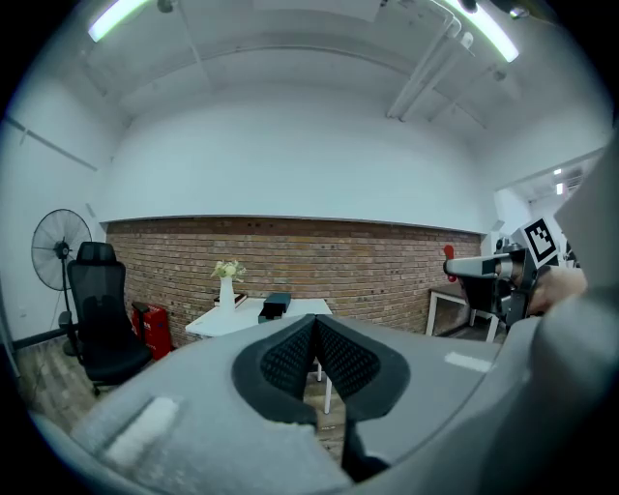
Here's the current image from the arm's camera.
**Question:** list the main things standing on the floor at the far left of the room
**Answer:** a fan, a black office chair, a red box-like thing

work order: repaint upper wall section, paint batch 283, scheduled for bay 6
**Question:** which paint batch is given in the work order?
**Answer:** batch 283

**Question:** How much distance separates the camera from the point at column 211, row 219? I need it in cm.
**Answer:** Roughly 115.6 cm.

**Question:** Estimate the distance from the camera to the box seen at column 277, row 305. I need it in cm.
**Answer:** Roughly 88.9 cm.

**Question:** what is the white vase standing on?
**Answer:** the white table

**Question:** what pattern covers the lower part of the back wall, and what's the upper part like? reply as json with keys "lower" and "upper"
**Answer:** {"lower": "brick", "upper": "plain white"}

